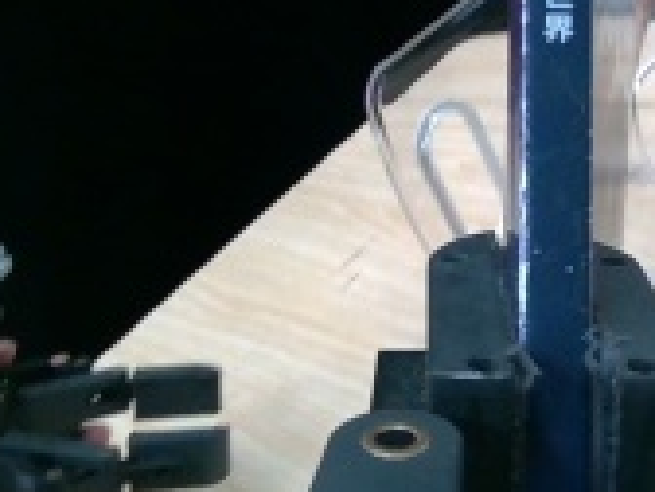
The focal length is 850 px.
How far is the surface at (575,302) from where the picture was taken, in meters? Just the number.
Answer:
0.082
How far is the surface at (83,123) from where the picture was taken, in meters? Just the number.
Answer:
1.487
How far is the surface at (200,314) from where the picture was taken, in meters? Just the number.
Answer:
0.614
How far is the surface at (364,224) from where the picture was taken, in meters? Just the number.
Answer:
0.588
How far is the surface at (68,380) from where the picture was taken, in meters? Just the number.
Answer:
0.400
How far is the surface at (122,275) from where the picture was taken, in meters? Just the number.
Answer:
1.562
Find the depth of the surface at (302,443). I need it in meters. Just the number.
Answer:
0.438
